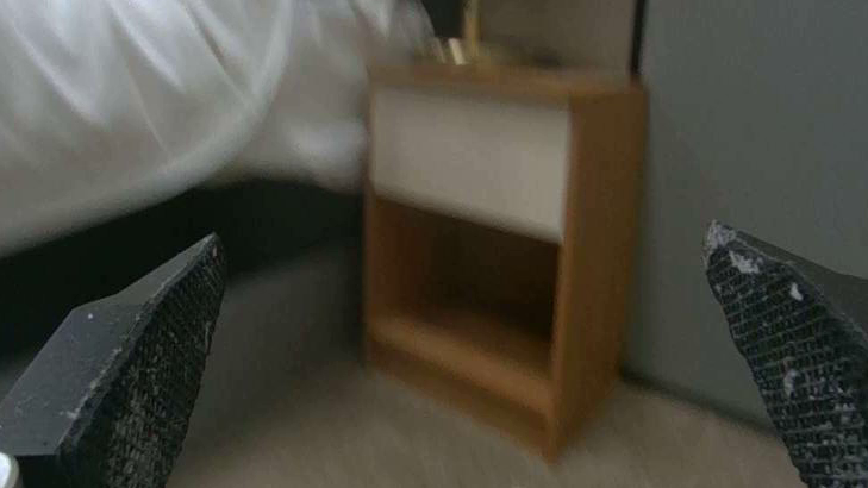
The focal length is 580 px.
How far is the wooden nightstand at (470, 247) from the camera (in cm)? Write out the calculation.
Real size ≈ 45.1 cm
Edge pixels: (363, 236), (634, 266)
Apparent size = √((634 - 363)² + (266 - 236)²) = 273 px
Distance from the camera = focal length × real size / apparent size = 580 × 45.1 / 273 = 95.8 cm
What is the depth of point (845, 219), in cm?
81.3
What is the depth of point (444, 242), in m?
1.092
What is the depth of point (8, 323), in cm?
61.3
